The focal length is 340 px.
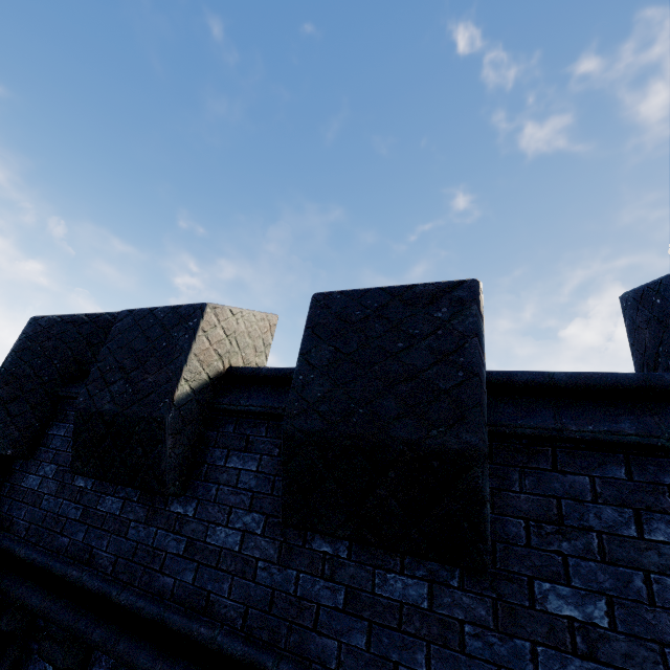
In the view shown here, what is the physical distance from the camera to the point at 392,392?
2.23m

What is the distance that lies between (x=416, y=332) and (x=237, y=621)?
2.49 metres

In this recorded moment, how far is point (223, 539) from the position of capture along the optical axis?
278cm

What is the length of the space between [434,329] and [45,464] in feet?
15.8

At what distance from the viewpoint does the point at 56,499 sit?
372cm

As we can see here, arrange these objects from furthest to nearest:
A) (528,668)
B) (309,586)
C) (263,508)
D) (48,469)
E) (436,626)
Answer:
(48,469) → (263,508) → (309,586) → (436,626) → (528,668)

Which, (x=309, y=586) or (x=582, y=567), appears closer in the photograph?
(x=582, y=567)

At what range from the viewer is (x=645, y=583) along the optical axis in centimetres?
178

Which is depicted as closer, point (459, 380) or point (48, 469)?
point (459, 380)

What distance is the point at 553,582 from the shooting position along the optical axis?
1.92 metres

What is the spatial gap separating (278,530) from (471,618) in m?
1.42

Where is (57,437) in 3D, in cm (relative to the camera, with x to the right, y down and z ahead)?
(-348, 128, 420)

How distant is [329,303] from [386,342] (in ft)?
2.12

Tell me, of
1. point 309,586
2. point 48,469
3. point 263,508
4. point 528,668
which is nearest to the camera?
point 528,668

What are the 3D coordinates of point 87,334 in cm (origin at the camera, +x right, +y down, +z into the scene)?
(-359, -1, 486)

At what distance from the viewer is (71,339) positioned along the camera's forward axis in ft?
15.6

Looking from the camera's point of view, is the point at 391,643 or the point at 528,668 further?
the point at 391,643

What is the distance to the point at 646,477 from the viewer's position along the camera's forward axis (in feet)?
6.42

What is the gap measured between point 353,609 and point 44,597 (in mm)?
3298

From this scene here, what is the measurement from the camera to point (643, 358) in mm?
2615

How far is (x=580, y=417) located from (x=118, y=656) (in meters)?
4.02

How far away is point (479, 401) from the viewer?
78.7 inches

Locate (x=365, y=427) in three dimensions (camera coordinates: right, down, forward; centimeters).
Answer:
(20, 61, 219)
